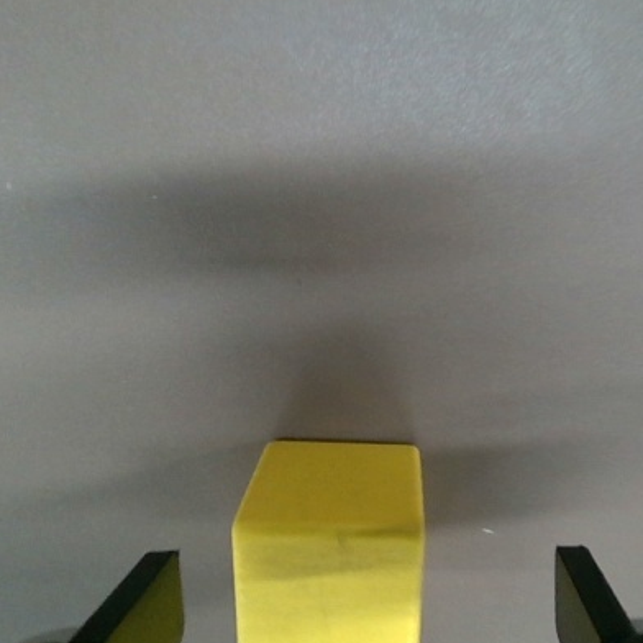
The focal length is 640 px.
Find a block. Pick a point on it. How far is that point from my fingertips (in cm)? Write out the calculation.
Where the fingertips would meet: pixel (368, 560), depth ≈ 16.4 cm
Block: pixel (328, 530), depth ≈ 16.1 cm
Ahead = object depth − fingertip depth = 16.1 − 16.4 = -0.3 cm
Right of the fingertips ≈ -1.0 cm
Down from the fingertips ≈ -0.9 cm
Distance = √(ahead² + right² + down²) = √((-0.3)² + (-1.0)² + (-0.9)²) = 1.4 cm
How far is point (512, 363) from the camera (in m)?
0.200
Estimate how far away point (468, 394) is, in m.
0.203
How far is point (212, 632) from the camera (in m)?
0.227
